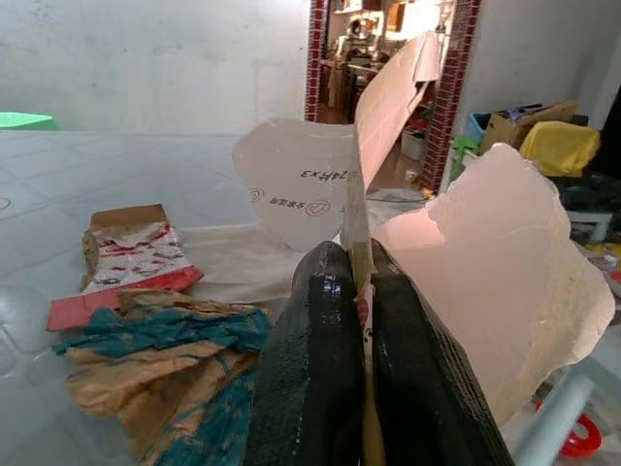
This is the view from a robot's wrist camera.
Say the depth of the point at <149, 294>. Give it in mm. The camera is 262 mm from the point at <149, 294>.
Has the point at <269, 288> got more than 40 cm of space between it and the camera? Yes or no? no
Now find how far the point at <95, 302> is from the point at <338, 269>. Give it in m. The distance is about 0.279 m.
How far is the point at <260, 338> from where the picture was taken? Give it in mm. It's roughly 252 mm from the lens.
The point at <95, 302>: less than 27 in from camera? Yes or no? yes
